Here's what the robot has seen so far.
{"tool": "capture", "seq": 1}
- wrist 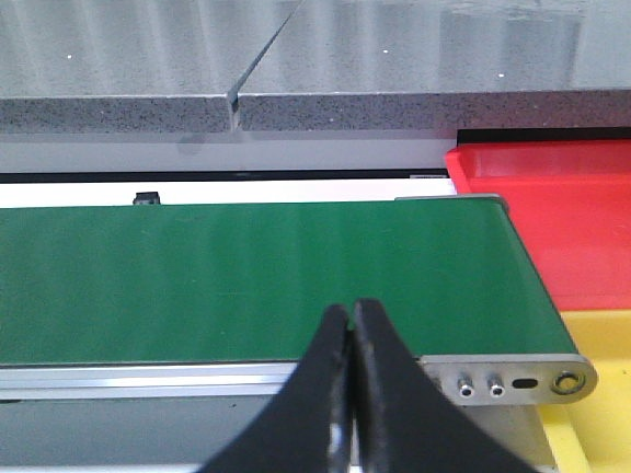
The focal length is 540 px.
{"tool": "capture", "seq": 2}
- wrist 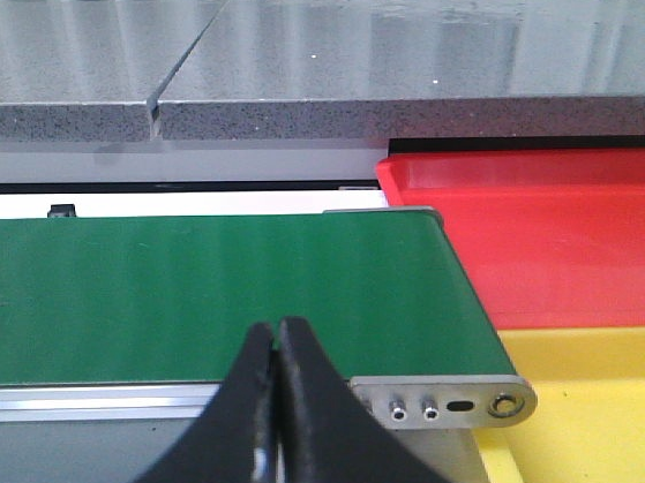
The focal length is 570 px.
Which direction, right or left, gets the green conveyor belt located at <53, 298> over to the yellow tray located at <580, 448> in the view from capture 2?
right
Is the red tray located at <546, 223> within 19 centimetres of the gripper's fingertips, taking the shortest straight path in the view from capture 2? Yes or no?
no
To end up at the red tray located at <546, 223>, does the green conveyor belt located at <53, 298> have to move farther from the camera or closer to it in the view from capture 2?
farther
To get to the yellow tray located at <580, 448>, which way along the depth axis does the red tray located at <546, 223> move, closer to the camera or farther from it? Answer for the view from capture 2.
closer
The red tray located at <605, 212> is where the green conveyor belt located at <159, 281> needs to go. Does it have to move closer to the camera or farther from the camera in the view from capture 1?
farther
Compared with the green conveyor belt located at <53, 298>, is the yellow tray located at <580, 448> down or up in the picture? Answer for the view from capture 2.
down
